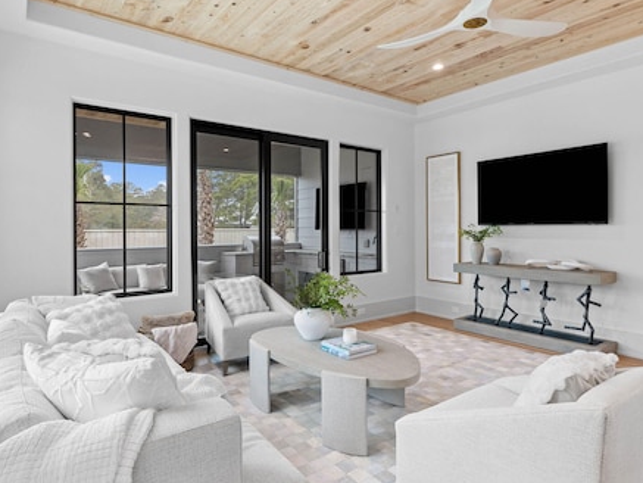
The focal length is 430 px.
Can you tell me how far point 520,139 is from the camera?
4957 mm

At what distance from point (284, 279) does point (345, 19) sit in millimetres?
2755

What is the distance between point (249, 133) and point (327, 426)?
10.5 feet

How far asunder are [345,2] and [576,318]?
3835 mm

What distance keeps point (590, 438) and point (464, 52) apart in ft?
12.2

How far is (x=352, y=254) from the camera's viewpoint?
559cm

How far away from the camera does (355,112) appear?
5.48m

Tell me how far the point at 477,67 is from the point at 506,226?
1.87 metres

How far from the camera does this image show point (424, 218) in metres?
6.07

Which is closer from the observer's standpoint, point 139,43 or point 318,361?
point 318,361

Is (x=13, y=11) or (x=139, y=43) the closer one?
(x=13, y=11)

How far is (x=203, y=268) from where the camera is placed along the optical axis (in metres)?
4.34

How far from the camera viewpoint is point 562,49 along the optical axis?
13.3 feet

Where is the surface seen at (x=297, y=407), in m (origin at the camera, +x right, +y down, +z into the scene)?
(-0.16, 1.13, 2.95)

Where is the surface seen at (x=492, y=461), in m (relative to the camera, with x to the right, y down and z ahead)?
(0.59, 0.75, 1.49)

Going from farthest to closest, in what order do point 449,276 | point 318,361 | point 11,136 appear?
1. point 449,276
2. point 11,136
3. point 318,361

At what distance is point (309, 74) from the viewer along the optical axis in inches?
186

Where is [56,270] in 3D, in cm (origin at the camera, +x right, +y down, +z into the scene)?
(-213, 23, 346)

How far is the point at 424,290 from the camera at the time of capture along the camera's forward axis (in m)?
6.06

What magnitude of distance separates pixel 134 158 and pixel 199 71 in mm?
1035

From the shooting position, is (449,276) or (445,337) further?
(449,276)

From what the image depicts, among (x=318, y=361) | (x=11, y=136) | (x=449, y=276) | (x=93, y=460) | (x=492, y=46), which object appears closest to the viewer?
(x=93, y=460)

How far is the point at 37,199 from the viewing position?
3376 mm
